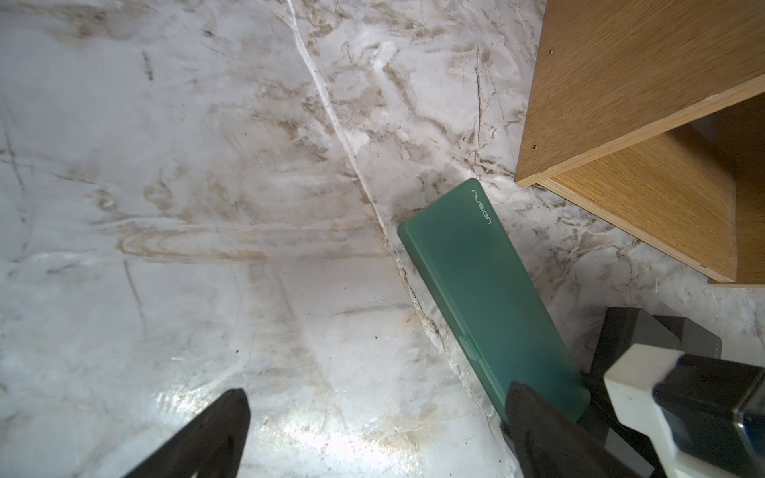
Along the approach direction, how far is the green case at x=460, y=249 past the fingertips? Answer in cm. Return JSON. -> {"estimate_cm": 11}
left/right distance from the fingertips to the green case at x=460, y=249
Answer in cm. Return JSON. Positive means right. -> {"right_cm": 6}
